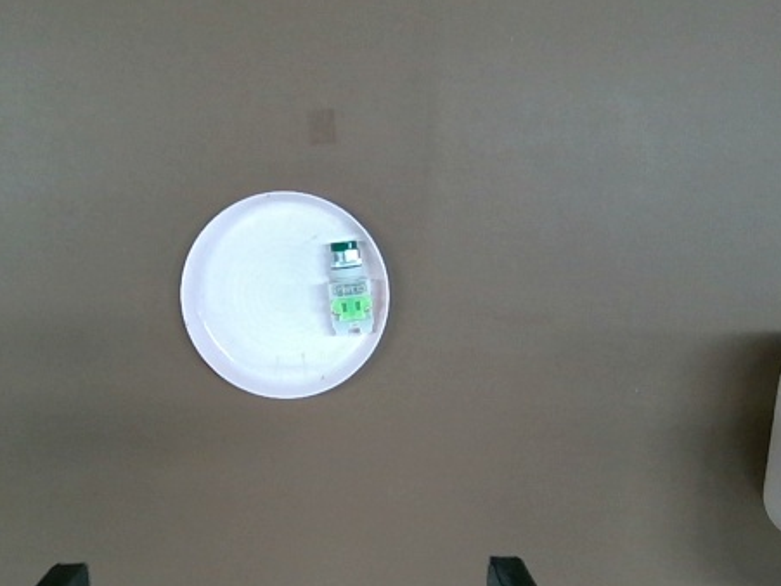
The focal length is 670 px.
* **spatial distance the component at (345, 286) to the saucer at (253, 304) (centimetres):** 8.7
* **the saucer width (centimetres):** 18.6
